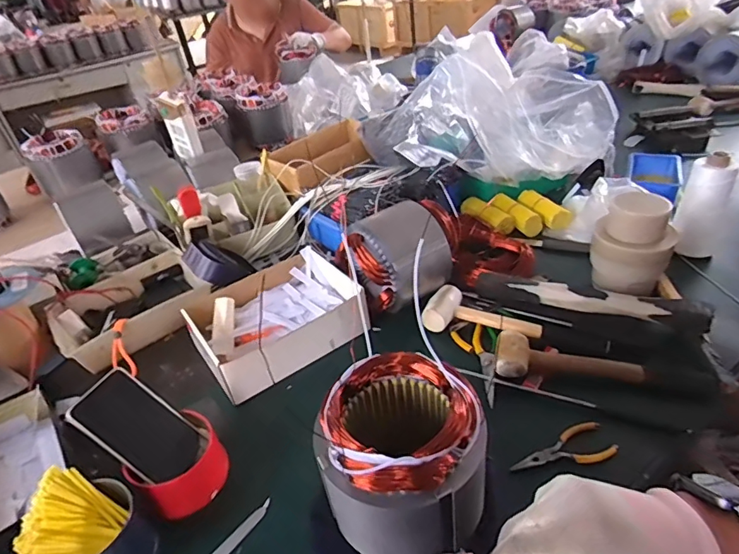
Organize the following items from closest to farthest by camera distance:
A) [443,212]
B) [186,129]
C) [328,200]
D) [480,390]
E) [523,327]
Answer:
[480,390], [523,327], [443,212], [328,200], [186,129]

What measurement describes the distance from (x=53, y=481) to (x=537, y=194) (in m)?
0.917

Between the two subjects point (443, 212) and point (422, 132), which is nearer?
point (443, 212)

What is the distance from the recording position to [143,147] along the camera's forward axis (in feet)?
3.862

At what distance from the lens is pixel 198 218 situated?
87.6 cm

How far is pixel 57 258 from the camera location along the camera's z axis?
1013 mm

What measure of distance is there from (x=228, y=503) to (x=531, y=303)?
515mm

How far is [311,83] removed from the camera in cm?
152.8

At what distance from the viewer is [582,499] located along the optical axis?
0.290 m

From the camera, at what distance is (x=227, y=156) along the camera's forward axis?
3.520ft

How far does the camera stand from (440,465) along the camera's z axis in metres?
0.389

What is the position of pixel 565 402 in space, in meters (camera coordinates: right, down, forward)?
(0.252, 0.161, 0.615)

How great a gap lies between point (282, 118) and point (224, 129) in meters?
0.188

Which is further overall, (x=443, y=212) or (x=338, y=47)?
(x=338, y=47)

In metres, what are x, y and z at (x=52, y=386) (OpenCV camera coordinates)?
(-0.488, 0.169, 0.737)

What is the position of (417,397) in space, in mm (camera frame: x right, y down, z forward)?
(50, 124, 491)

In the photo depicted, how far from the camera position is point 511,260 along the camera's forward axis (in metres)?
0.841

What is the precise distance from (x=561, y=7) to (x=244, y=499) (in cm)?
259.1

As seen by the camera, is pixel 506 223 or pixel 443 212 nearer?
pixel 443 212

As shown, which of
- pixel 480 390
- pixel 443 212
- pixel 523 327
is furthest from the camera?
pixel 443 212

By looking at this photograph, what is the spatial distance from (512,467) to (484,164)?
1.848 ft

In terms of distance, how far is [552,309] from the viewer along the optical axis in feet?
2.442

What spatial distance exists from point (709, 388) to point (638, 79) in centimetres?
135.5
